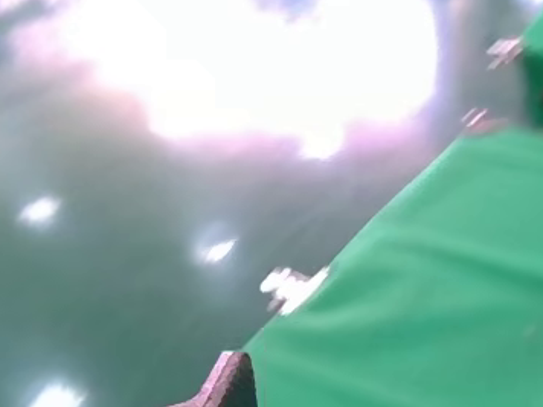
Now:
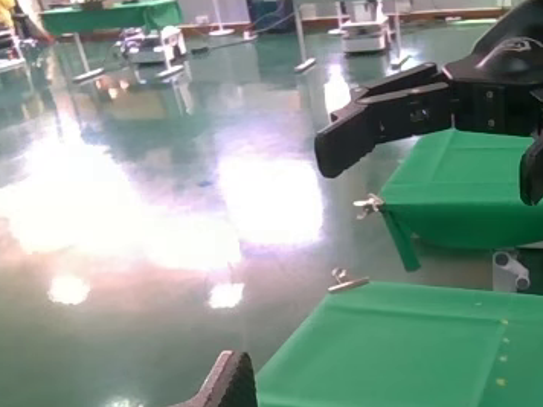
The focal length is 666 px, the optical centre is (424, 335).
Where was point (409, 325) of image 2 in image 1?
out of view
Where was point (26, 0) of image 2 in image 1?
out of view
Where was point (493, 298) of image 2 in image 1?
out of view
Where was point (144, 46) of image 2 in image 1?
out of view
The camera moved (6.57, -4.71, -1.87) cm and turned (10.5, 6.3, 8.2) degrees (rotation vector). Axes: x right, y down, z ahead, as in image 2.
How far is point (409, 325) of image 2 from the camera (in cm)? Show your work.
Match in image 1: out of view, so can't triangulate
Depth ≈ 98.8 cm
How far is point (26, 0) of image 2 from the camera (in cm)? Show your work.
Match in image 1: out of view, so can't triangulate
Depth ≈ 547.9 cm
